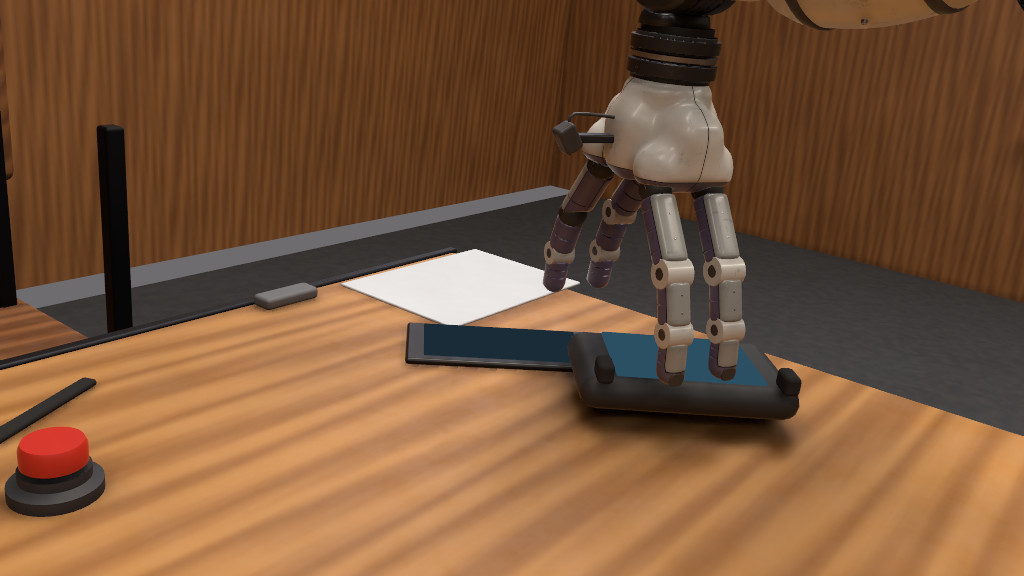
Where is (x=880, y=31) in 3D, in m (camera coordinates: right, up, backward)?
(1.740, 1.211, -4.197)

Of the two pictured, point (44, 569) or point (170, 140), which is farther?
point (170, 140)

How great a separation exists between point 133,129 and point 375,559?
298.1 centimetres

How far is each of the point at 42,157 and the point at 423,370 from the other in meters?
2.572

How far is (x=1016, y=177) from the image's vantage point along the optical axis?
156.65 inches

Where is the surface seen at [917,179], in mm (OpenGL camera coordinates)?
(1930, 516, -4230)

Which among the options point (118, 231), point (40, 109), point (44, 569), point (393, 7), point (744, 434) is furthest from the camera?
point (393, 7)

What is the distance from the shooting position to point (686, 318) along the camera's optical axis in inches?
31.14

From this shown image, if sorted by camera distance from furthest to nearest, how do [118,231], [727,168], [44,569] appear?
1. [118,231]
2. [727,168]
3. [44,569]

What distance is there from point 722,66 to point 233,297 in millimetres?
2867

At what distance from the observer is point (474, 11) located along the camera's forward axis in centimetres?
452.3

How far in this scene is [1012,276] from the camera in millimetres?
4068

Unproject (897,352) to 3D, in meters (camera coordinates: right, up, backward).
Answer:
(1.425, -0.238, -3.285)

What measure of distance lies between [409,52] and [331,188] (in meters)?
0.765

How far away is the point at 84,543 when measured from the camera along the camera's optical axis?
62.4 centimetres

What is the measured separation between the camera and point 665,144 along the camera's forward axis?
2.598 ft

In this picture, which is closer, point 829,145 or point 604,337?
point 604,337

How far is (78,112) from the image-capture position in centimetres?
304.4

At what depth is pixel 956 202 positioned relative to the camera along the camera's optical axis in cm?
414.7

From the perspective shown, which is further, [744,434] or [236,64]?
[236,64]

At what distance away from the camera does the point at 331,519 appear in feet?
2.228

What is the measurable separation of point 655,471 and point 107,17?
9.558 feet

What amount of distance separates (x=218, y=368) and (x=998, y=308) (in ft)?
12.796
